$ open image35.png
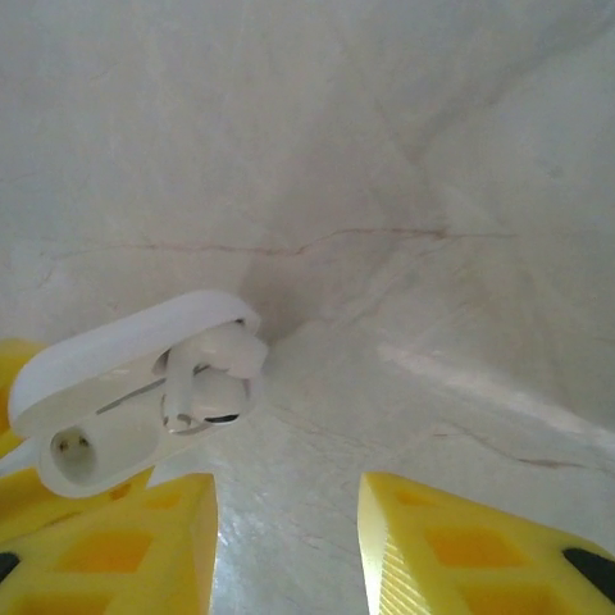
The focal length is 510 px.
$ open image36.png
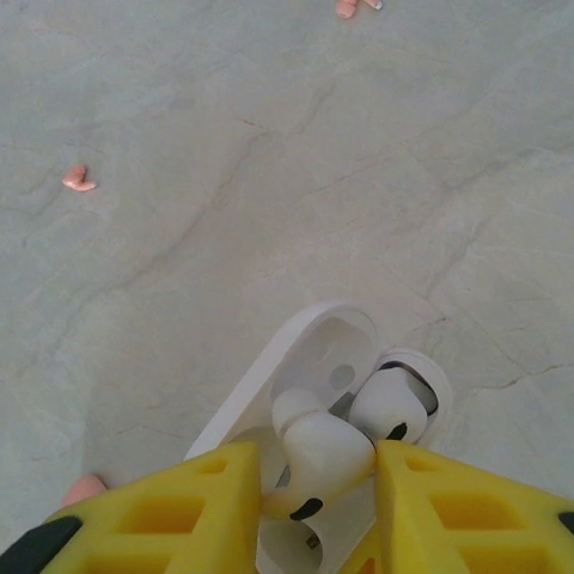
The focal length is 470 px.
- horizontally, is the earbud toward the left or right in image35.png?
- Left
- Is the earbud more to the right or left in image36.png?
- Right
